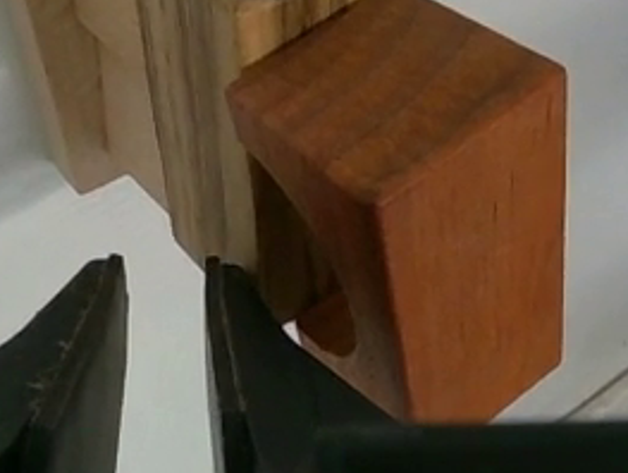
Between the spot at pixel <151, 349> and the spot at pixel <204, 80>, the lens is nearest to the spot at pixel <204, 80>.
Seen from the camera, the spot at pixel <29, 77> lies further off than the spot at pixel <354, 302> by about 5.6 centimeters.
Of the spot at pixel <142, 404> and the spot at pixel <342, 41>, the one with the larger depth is the spot at pixel <142, 404>.
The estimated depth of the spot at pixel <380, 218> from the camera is 10.4 centimeters.
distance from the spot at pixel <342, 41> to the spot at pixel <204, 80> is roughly 2.1 centimeters
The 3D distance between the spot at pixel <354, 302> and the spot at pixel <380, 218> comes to 2.0 centimeters.
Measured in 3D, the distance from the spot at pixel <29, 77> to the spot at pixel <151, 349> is 9.6 centimeters.
